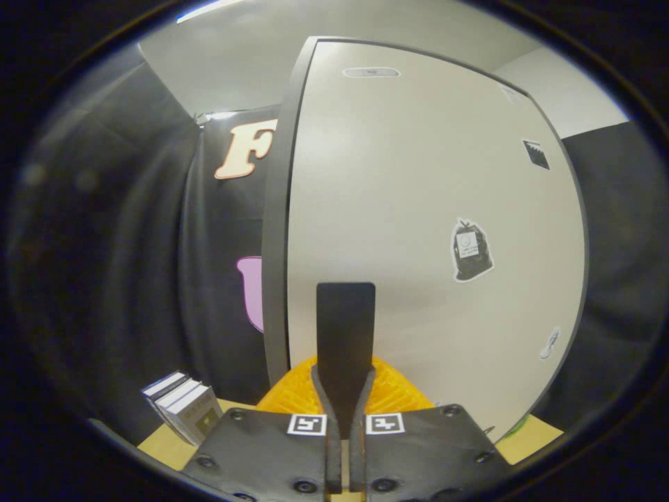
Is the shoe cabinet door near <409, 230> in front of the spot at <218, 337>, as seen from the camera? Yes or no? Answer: yes
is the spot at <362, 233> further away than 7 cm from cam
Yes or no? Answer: yes
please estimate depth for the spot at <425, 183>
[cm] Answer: around 15.9 cm
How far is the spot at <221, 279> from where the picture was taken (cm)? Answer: around 70.4 cm
